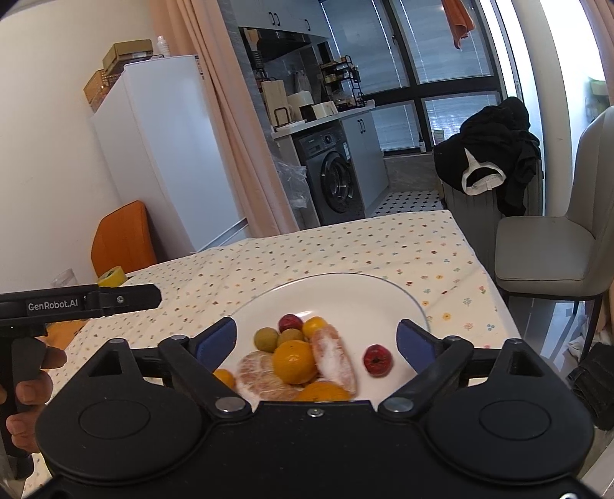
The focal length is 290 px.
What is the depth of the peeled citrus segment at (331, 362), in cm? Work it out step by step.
Actual size ≈ 2.4 cm
Edge pixels: (317, 367), (348, 357)
Size in pixels = √((348 − 317)² + (367 − 357)²) = 33 px
Depth = focal length × actual size ÷ size in pixels = 290 × 2.4 ÷ 33 = 21.1 cm
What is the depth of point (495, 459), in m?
0.033
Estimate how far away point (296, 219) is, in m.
1.635
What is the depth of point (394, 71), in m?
2.209
